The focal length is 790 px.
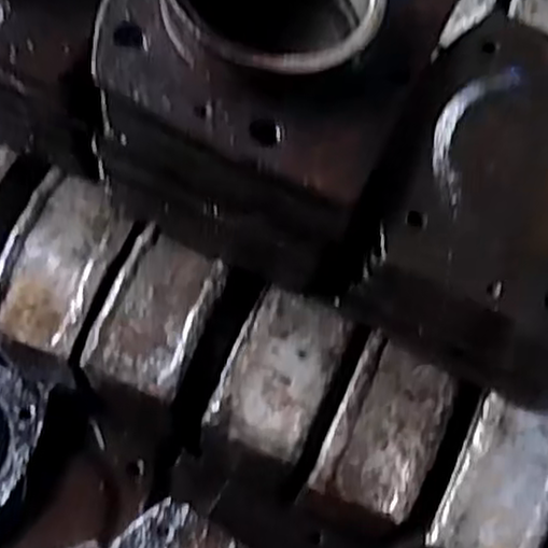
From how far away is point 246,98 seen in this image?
37.4 centimetres

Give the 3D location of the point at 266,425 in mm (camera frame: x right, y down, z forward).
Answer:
(-4, 89, 454)

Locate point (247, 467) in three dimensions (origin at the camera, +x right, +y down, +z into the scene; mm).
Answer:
(-20, 141, 565)

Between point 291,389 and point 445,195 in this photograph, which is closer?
point 445,195

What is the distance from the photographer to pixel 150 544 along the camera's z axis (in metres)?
0.521

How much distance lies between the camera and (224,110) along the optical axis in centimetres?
36.9

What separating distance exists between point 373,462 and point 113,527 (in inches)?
8.69

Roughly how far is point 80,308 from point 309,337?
137 millimetres

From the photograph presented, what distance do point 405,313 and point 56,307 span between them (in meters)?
0.206

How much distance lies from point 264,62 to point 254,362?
0.574 feet

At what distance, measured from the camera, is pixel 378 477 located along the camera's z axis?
443 mm

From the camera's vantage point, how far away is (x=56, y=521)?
557 millimetres

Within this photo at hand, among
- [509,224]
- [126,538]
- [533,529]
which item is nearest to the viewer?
[509,224]

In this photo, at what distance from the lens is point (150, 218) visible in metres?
0.492

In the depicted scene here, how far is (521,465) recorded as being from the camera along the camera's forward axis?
1.436 ft

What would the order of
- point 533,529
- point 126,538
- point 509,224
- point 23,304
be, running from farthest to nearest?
1. point 126,538
2. point 23,304
3. point 533,529
4. point 509,224

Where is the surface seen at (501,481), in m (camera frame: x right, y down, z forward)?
(0.129, 0.118, 0.437)

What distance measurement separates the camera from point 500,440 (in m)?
0.443

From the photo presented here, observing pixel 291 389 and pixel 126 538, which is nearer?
pixel 291 389

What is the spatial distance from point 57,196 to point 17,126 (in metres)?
0.046

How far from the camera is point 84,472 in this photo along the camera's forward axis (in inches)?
22.58

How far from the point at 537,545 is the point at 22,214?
36.0cm

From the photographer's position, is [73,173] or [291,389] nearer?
[291,389]
